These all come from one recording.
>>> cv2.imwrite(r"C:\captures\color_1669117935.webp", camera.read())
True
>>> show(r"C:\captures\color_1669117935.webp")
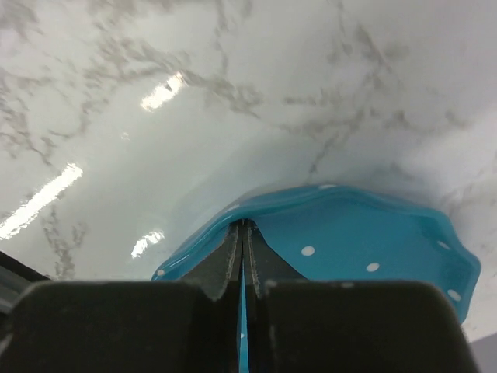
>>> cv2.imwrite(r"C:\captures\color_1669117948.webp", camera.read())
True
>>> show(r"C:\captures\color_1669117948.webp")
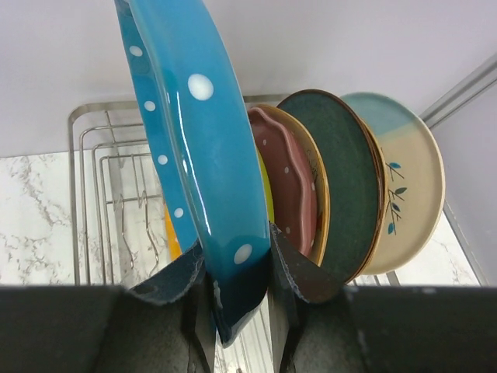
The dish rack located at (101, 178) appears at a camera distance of 39.8 cm.
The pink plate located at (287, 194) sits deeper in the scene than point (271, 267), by 15.3 cm.
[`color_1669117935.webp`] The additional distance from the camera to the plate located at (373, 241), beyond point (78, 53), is 5.9 cm.
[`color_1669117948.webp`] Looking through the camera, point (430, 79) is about 47.8 cm away.
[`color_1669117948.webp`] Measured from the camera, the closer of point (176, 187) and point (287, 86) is point (176, 187).
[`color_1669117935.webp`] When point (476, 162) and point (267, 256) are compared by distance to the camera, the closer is point (267, 256).
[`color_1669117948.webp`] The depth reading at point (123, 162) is 41.4 cm.
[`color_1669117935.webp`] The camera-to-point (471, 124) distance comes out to 14.2 cm.
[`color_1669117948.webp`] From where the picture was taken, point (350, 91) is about 45.4 cm away.
